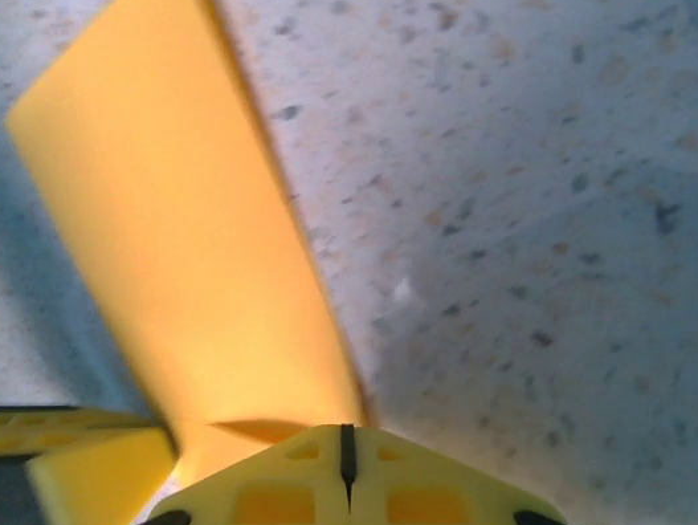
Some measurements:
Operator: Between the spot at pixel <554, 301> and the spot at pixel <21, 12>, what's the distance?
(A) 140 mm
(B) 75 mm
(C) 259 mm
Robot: A
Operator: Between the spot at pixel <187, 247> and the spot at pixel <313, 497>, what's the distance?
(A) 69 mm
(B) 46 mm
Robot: A
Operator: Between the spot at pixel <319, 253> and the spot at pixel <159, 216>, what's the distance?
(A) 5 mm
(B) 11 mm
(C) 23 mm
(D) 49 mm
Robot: D
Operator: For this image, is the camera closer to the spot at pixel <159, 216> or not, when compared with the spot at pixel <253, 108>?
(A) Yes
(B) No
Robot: B
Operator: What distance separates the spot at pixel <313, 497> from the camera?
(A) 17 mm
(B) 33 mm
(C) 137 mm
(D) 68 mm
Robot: D
